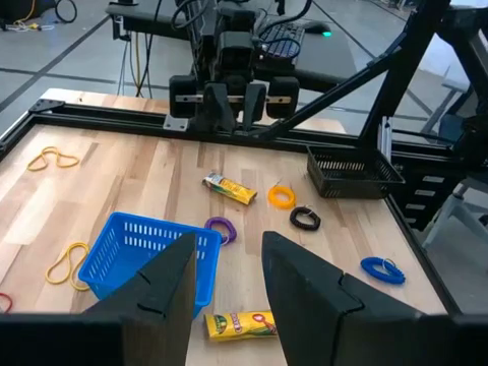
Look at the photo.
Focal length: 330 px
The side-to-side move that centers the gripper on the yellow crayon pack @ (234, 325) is 2.6 centimeters to the right.
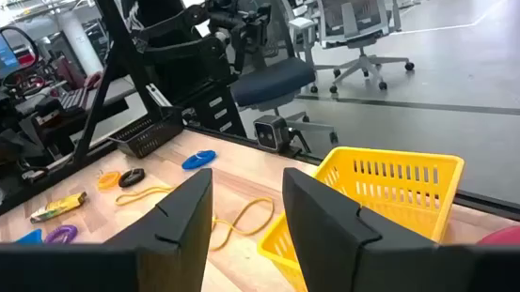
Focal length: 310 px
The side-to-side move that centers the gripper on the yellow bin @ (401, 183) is 15.9 centimeters to the right.
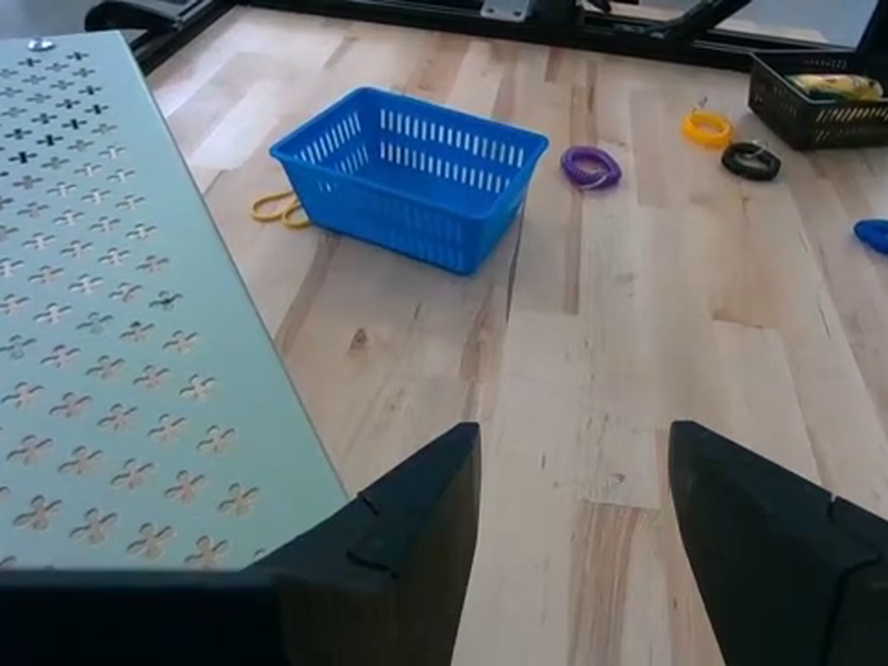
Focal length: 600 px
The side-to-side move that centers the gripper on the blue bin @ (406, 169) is 10.2 centimeters to the left.
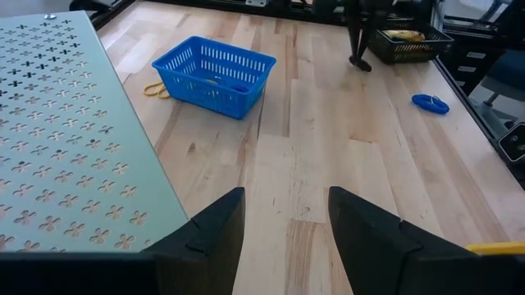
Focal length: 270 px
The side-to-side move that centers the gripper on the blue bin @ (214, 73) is 9.8 centimeters to the left.
